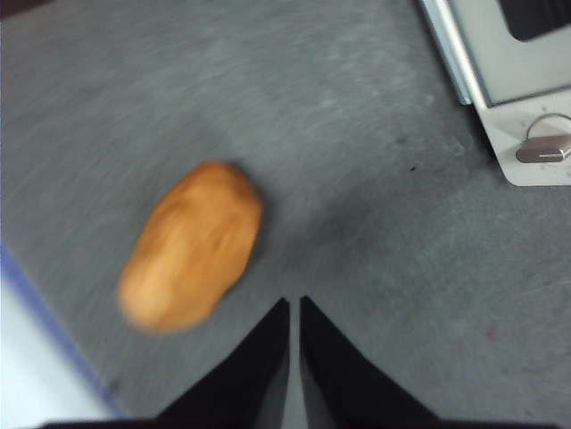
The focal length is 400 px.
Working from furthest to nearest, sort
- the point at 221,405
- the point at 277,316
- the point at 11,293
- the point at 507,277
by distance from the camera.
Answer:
the point at 507,277
the point at 11,293
the point at 277,316
the point at 221,405

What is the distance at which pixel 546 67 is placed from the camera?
9.27 inches

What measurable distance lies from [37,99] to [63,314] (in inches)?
4.71

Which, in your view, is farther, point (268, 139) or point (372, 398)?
point (268, 139)

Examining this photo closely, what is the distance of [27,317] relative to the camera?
22.2 centimetres

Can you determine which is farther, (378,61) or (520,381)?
(520,381)

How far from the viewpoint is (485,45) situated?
26.4 cm

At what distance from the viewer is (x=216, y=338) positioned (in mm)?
259

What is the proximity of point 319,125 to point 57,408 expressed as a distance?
0.235 metres

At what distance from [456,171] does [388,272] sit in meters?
0.099

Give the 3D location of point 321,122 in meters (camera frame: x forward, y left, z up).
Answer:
(0.279, -0.020, 0.063)

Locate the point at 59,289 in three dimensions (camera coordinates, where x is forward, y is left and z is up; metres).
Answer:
(0.227, 0.131, -0.043)

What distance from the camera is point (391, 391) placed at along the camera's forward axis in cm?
7.3

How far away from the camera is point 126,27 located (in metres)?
0.234

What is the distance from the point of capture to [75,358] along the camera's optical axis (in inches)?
9.08

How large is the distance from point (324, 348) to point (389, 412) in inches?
0.93

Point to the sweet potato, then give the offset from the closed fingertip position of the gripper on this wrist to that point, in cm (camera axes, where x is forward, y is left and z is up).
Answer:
(189, 256), offset (7.4, 5.2, 0.9)

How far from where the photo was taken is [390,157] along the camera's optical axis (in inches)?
11.81
